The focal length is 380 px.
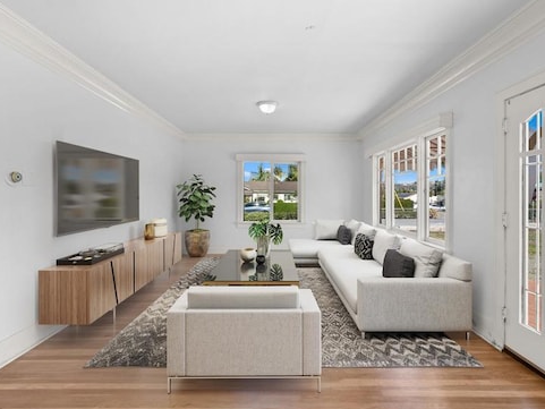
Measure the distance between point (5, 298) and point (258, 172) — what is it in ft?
17.7

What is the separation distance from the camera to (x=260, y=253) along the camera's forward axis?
176 inches

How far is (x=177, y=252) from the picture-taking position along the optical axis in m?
6.12

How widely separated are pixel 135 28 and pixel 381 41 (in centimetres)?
193

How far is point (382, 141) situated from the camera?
20.2 ft

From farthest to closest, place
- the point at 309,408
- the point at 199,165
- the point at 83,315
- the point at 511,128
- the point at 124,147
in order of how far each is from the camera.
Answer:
the point at 199,165 > the point at 124,147 > the point at 83,315 > the point at 511,128 > the point at 309,408

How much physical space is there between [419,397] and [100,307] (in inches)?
107

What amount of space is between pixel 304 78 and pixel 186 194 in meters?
4.03

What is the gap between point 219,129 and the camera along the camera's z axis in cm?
725

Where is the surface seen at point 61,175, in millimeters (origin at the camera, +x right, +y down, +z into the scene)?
(-1888, -269, 3555)

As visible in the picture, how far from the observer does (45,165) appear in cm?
342

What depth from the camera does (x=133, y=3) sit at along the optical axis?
2.53m

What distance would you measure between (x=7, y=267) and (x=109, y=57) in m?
1.98

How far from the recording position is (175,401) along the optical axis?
2396 mm

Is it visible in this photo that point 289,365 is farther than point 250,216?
No

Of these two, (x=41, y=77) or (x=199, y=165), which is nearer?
(x=41, y=77)

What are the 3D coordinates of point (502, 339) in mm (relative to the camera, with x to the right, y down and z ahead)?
(1851, 1084, 2902)

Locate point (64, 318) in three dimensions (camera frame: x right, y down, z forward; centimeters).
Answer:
(-171, 94, 328)

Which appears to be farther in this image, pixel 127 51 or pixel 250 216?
pixel 250 216

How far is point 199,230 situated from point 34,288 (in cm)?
419

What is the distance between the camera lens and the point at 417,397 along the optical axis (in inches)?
92.0

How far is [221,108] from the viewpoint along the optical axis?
5488 millimetres

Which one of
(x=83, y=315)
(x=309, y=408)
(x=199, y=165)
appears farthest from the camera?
(x=199, y=165)
